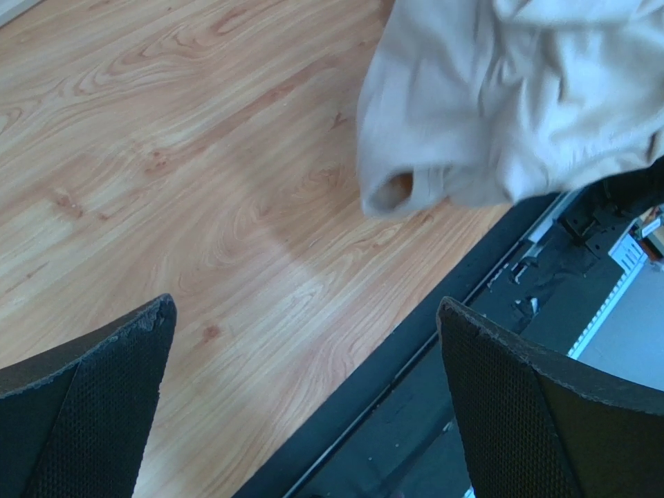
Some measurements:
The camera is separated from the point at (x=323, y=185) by 469 mm.
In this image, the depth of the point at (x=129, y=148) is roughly 414 mm.
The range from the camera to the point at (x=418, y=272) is 478 mm.
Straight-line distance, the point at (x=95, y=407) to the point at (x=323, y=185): 393 mm.
